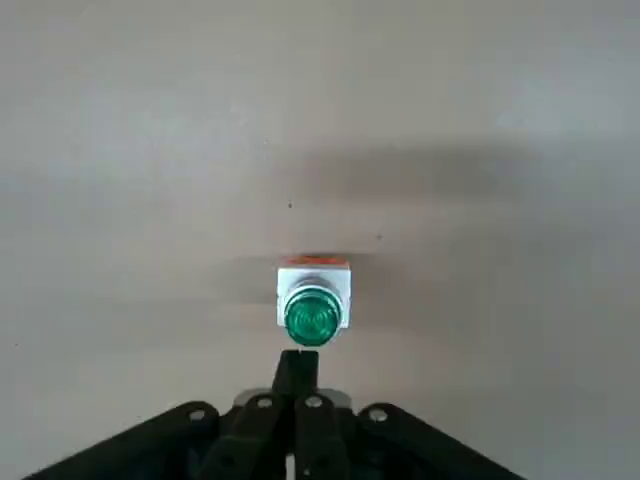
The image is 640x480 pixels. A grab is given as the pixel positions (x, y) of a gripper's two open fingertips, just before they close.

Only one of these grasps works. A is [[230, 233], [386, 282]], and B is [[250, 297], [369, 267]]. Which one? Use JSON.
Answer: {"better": "B", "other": "slips"}

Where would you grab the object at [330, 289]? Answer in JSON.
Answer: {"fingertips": [[306, 356], [321, 234]]}

